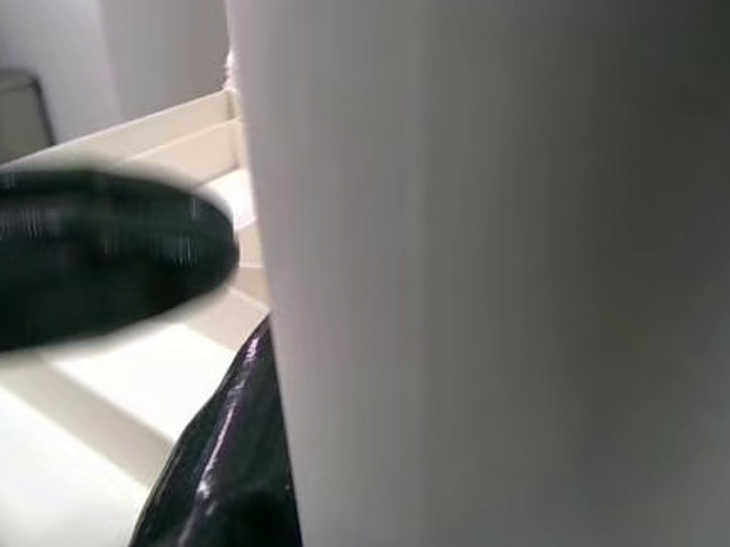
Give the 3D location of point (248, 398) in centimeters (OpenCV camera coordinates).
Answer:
(-1.1, 1.2, 6.9)

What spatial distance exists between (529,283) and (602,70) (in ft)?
0.051

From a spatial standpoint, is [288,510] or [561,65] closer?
[561,65]

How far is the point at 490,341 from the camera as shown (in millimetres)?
51

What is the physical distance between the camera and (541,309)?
0.160ft

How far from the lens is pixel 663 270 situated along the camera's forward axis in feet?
0.150

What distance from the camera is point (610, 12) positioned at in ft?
0.128

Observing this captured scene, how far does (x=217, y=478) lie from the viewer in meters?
0.064

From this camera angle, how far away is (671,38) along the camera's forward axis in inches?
1.53

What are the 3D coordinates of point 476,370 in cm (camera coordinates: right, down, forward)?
(0.9, 0.7, 5.3)

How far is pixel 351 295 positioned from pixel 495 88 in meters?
0.020

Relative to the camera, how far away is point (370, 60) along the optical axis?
0.045m

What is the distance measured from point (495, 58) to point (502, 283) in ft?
0.052

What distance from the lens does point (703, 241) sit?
0.146ft

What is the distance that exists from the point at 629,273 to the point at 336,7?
0.088 ft

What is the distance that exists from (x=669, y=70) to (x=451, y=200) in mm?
16

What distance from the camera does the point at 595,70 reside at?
0.133ft

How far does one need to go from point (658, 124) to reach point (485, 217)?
0.013 metres

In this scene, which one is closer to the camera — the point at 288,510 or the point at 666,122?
the point at 666,122

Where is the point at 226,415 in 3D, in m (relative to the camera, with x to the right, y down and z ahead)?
(-0.013, 0.014, 0.069)
